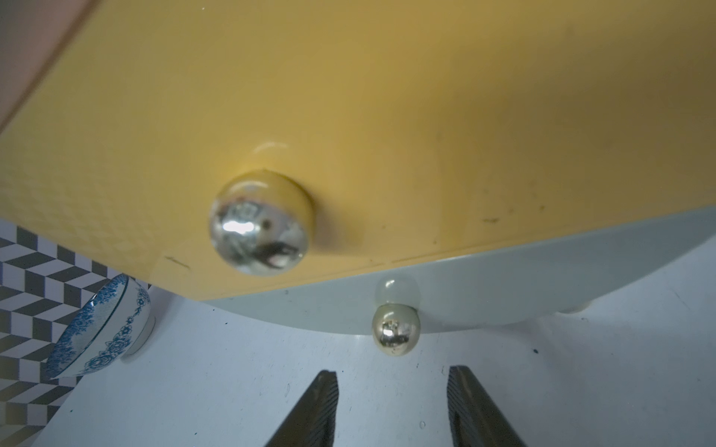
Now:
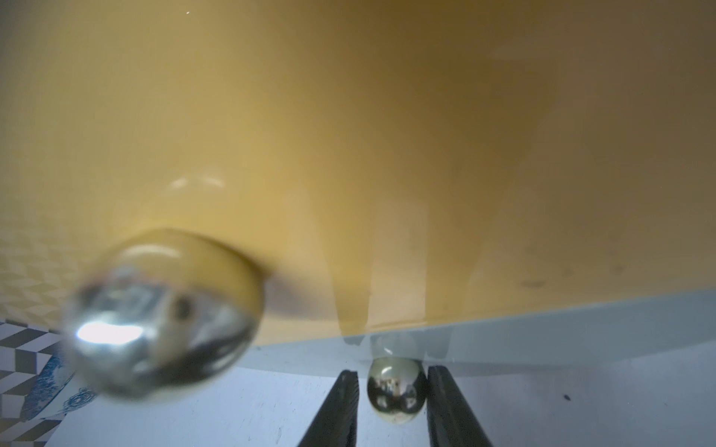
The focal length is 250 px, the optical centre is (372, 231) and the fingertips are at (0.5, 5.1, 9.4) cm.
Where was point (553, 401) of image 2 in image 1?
[525, 355]
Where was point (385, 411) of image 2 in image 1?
[386, 344]
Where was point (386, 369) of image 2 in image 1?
[388, 314]
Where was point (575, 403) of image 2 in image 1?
[543, 357]
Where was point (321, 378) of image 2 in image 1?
[328, 337]
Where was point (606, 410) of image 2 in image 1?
[566, 362]
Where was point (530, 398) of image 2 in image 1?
[506, 352]
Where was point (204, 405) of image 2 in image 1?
[217, 368]
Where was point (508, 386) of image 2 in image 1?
[487, 342]
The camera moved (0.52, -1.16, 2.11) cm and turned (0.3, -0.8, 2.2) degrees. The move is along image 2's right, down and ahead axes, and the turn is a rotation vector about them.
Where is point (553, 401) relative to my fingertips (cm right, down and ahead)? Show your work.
Match in image 1: (525, 355)
Lens distortion: small
Corrected for the turn = (525, 355) rotated by (-0.3, 0.8, -2.2) degrees = (535, 352)
Shift in y = 352 − 401 = -49 px
Pixels from centre = 352 − 231 = 121 px
Depth = (focal length × move down − pixels from centre × move ahead) / shift = (250 × (-1.16) − 121 × 2.11) / (-49) = (-290 − 255.31) / (-49) = -545.31 / (-49) = 11.1 cm
Right of the camera ≈ 8.0 cm
Down from the camera ≈ 7.0 cm
Offset = (right, down, depth) − fingertips = (8.0, 7.0, 11.1) − (0.5, 5.1, 9.4) = (7.5, 1.9, 1.7) cm
Between the fingers? no
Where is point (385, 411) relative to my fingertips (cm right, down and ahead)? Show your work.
Match in image 1: (386, 344)
Lens distortion: small
Corrected for the turn = (386, 344) rotated by (-0.3, 0.8, -2.2) degrees = (394, 345)
Shift in y = 345 − 411 = -66 px
Pixels from centre = 345 − 231 = 114 px
Depth = (focal length × move down − pixels from centre × move ahead) / shift = (250 × (-1.16) − 114 × 2.11) / (-66) = (-290 − 240.54) / (-66) = -530.54 / (-66) = 8.0 cm
Right of the camera ≈ 0.4 cm
Down from the camera ≈ 5.4 cm
Offset = (right, down, depth) − fingertips = (0.4, 5.4, 8.0) − (0.5, 5.1, 9.4) = (-0.1, 0.3, -1.4) cm
Between the fingers? yes
